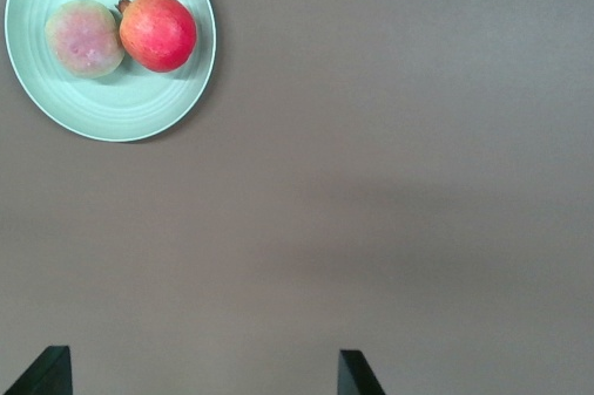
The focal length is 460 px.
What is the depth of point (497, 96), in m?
0.535
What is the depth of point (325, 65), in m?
0.523
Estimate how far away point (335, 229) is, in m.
0.578
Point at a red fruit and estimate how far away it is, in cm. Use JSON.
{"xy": [159, 27], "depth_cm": 44.0}
